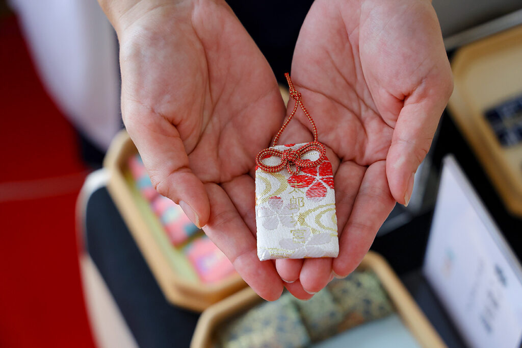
To fit around the red braided cord at pixel 292,153, the fingers should spread 0.032 m.
Edge to edge, the white fabric amulet pouch spans 0.045 m.
Measured from the camera, the closer of the wooden tray at pixel 152,246 and the white fabric amulet pouch is the white fabric amulet pouch.
Ranking the red braided cord at pixel 292,153 and the tray with pink items at pixel 167,234 by depth, the farther comes out as the tray with pink items.
The small packaged item in tray at pixel 174,220 is at a depth of 0.611 m.
